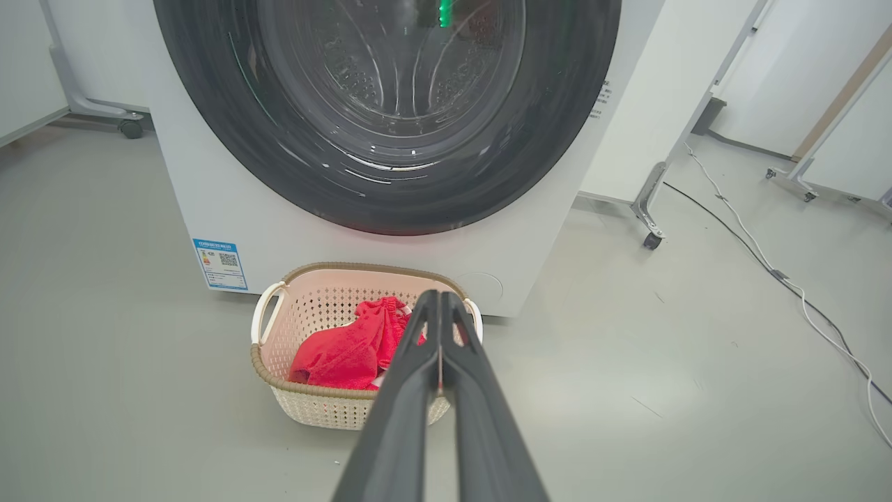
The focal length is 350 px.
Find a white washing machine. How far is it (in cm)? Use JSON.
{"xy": [370, 120], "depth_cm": 45.3}
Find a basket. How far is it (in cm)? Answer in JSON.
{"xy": [323, 290], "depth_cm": 54.0}
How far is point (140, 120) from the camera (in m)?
0.965
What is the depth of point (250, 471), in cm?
41.0
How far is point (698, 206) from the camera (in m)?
1.487
